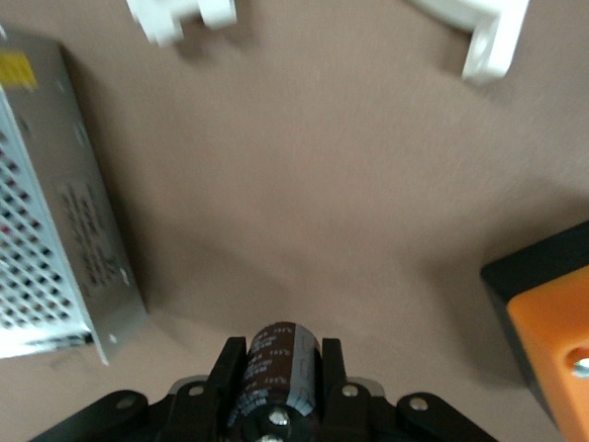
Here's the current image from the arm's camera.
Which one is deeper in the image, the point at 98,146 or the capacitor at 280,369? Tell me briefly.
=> The point at 98,146 is more distant.
